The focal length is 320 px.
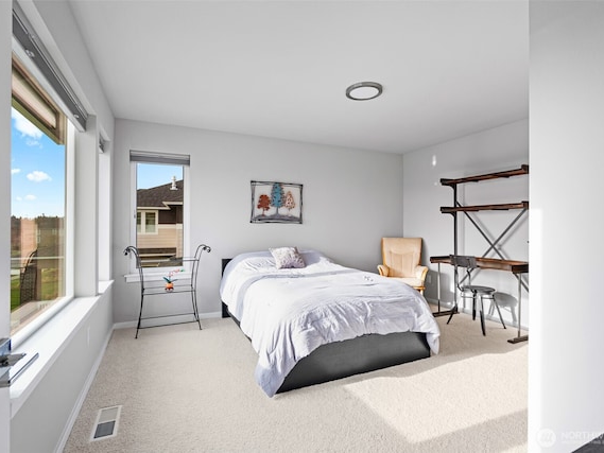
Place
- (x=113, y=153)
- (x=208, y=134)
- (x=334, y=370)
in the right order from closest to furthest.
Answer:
1. (x=334, y=370)
2. (x=113, y=153)
3. (x=208, y=134)

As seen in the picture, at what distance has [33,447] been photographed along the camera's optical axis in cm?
135

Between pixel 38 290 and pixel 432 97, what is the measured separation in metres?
3.57

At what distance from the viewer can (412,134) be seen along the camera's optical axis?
444 cm

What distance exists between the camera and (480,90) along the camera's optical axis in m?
3.06

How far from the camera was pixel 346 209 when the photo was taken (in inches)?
204

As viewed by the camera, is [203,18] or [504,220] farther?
[504,220]

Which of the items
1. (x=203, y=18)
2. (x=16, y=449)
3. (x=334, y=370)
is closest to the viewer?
(x=16, y=449)

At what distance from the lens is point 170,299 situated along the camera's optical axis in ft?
13.1

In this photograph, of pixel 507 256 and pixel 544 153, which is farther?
pixel 507 256

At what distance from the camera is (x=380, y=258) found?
548 cm

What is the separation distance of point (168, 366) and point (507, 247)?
4.09 m

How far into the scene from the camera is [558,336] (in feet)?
3.97

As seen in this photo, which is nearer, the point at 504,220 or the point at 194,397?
the point at 194,397

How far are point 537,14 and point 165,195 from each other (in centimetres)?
397

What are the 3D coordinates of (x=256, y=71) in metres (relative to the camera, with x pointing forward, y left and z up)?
(2.67, 0.39, 1.32)

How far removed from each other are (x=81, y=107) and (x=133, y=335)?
7.94 feet

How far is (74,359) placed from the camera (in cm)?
199

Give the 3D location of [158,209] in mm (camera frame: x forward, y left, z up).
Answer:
(4054, 1865, 219)

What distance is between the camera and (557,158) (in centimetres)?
121

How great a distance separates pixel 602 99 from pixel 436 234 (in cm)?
409

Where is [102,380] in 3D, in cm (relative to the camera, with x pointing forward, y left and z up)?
(244, 157, -121)

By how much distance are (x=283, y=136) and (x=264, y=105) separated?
1.14m
